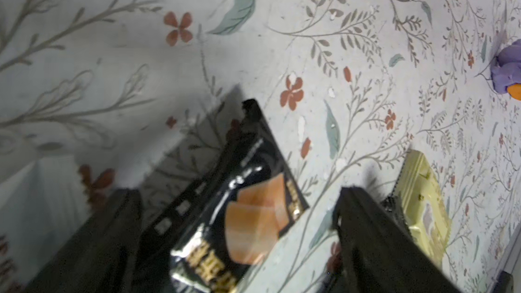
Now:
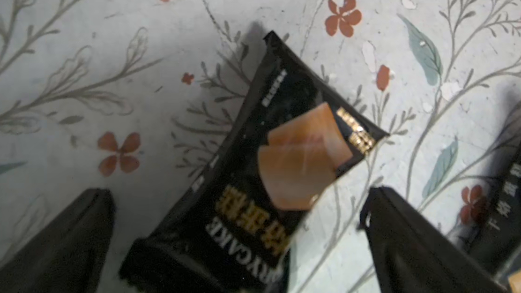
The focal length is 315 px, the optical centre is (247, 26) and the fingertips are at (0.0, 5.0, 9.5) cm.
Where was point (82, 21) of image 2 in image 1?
[91, 43]
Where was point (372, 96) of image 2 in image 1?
[296, 162]
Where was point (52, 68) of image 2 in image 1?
[45, 85]
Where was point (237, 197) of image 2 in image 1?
[201, 246]
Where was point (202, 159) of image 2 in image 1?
[164, 202]
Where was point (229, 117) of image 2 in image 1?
[196, 166]
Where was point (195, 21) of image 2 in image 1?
[190, 70]
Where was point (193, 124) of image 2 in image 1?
[164, 168]
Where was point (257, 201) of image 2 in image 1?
[216, 252]
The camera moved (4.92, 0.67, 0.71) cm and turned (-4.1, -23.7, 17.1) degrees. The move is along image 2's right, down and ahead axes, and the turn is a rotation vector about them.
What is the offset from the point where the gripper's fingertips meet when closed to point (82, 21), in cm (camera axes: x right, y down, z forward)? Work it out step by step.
Match in image 1: (91, 43)
Lens distortion: small
Corrected for the turn = (91, 43) rotated by (4.1, 23.7, -17.1) degrees = (238, 42)
Disparity in x = 238 − 82 = 156 px
Pixels from centre = 238 − 247 = -9 px
Depth = (focal length × move right − pixels from centre × move ahead) ÷ disparity = (315 × 4.92 − (-9) × 0.71) ÷ 156 = (1549.8 − (-6.39)) ÷ 156 = 1556.19 ÷ 156 = 10.0 cm
Right of the camera = (x − centre x) × depth ÷ focal length = (82 − 247) × 10.0 ÷ 315 = -5.2 cm
Down from the camera = (y − centre y) × depth ÷ focal length = (21 − 26) × 10.0 ÷ 315 = -0.2 cm
Offset = (right, down, depth) − fingertips = (-5.2, -0.2, 10.0) − (0.0, 5.0, 9.5) = (-5.2, -5.2, 0.5) cm
Is that point where the fingertips would close? no
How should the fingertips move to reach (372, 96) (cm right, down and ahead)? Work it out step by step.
Match in image 1: (296, 162)
Lens distortion: small
Corrected for the turn = (296, 162) rotated by (4.1, 23.7, -17.1) degrees = (487, 115)
Disparity in x = 487 − 372 = 115 px
Pixels from centre = 487 − 247 = 240 px
Depth = (focal length × move right − pixels from centre × move ahead) ÷ disparity = (315 × 4.92 − 240 × 0.71) ÷ 115 = (1549.8 − 170.4) ÷ 115 = 1379.4 ÷ 115 = 12.0 cm
Right of the camera ≈ 4.8 cm
Down from the camera ≈ 2.5 cm
Offset = (right, down, depth) − fingertips = (4.8, 2.5, 12.0) − (0.0, 5.0, 9.5) = (4.8, -2.5, 2.5) cm
Is that point where the fingertips would close? no
